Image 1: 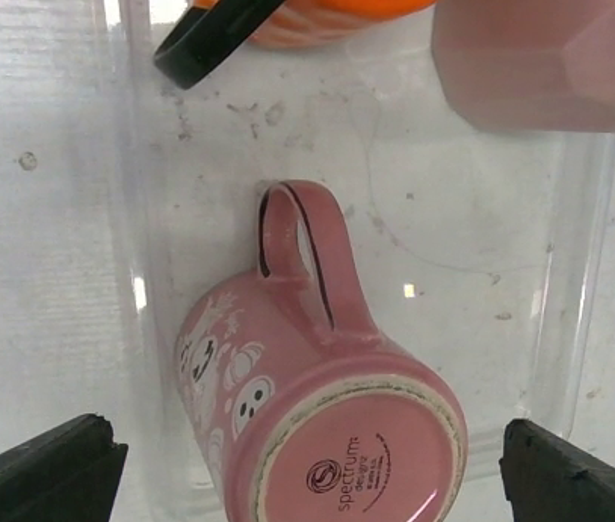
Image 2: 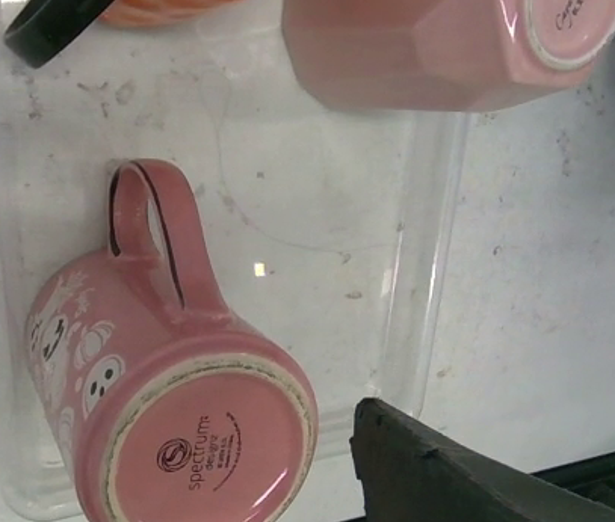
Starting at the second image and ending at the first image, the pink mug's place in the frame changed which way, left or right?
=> right
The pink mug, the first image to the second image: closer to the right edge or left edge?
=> left edge
